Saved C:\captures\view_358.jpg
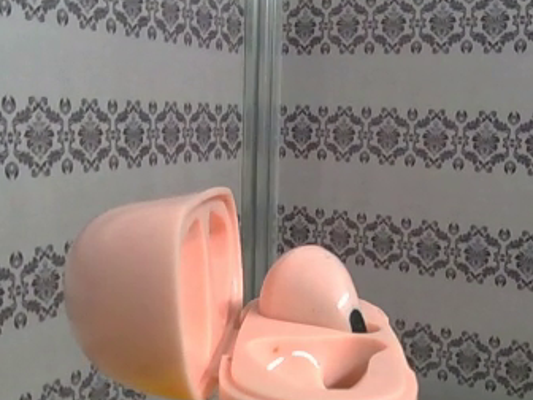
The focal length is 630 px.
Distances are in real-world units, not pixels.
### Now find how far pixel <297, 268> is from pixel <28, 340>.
About 55.0 cm.

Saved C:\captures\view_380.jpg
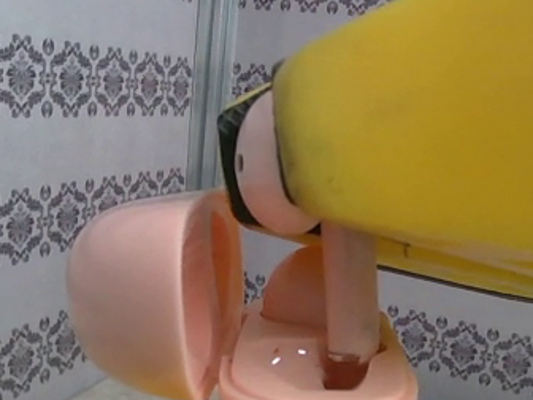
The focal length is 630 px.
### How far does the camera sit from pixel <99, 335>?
Pixel <99, 335> sits about 7.2 cm away.

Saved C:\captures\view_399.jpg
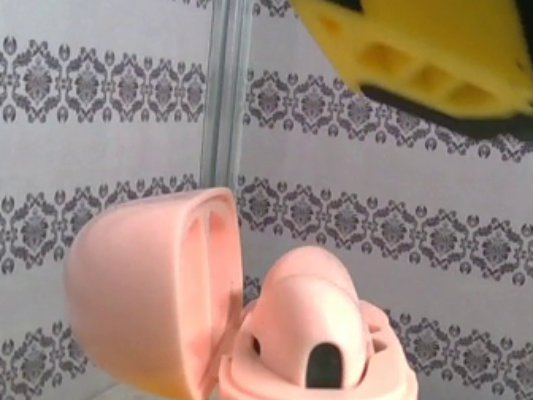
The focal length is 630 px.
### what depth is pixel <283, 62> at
Maybe 77.2 cm.

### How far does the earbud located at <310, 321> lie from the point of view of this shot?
About 6.0 cm from the camera.

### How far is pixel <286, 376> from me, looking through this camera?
I'd estimate 6.0 cm.

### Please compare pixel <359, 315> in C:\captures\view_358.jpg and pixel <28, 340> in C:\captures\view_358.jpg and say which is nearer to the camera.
I'd say pixel <359, 315> in C:\captures\view_358.jpg.

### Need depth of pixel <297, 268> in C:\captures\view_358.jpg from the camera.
Maybe 8.6 cm.

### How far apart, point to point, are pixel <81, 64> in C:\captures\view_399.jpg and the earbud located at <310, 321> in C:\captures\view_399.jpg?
Looks like 59.0 cm.

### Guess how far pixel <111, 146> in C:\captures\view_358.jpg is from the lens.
64.7 cm, roughly.

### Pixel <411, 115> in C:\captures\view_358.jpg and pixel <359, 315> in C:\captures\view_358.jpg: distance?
It's about 69.7 cm.

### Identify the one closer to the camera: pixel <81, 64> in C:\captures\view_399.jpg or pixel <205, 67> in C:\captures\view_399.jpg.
It looks like pixel <81, 64> in C:\captures\view_399.jpg is nearer.

